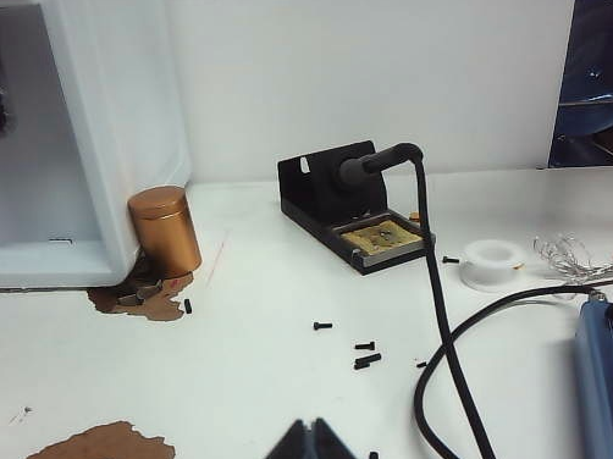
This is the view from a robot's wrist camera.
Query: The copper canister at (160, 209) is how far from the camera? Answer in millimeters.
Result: 453 millimeters
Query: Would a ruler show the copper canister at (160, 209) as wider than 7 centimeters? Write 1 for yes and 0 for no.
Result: 0
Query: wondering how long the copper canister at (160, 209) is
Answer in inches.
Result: 3.0 inches
